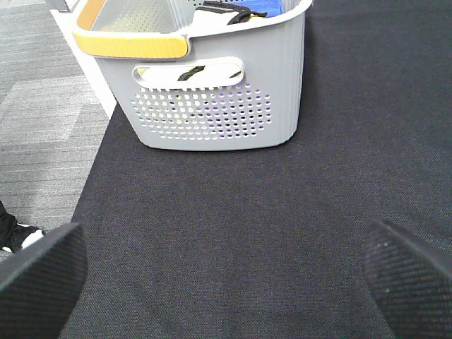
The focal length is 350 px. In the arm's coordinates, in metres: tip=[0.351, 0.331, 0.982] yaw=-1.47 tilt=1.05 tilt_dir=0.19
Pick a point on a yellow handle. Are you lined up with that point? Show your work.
Yellow handle: at (130, 43)
Going straight down, the gripper lands: below the image
Error right in the image: about -0.102 m
Error up in the image: about 0.248 m
Image right, in the arm's axes = (cos(yaw), sin(yaw)) = (cos(-1.47), sin(-1.47)) = (0.101, -0.995)
Image up, in the arm's axes = (-sin(yaw), cos(yaw)) = (0.995, 0.101)
Move = error right * image right + error up * image up = -0.102 * (0.101, -0.995) + 0.248 * (0.995, 0.101) = (0.236, 0.127) m
Target = tip + move = (0.351, 0.331) + (0.236, 0.127) = (0.587, 0.458) m
Distance to move = sqrt(0.236^2 + 0.127^2) = 0.268 m
Lined up (within 0.02 m)? 0.268 >= 0.02, so no
